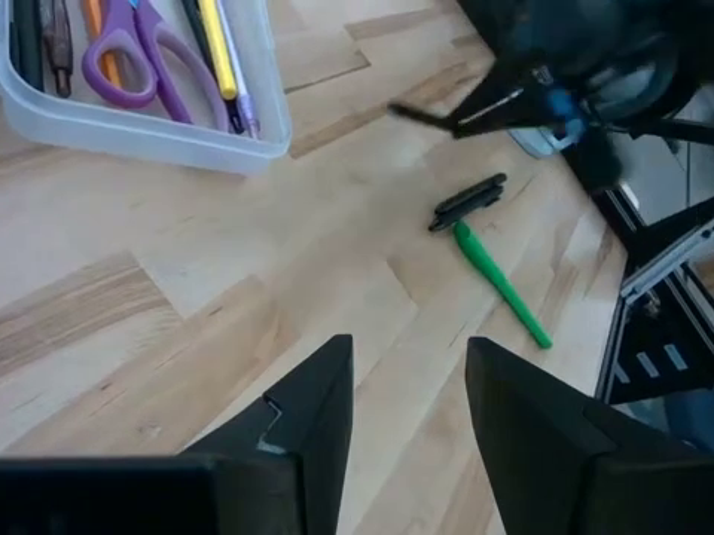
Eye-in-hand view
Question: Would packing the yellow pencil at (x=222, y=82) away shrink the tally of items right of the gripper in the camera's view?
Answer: no

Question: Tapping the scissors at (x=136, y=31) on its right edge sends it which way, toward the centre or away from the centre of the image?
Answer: away from the centre

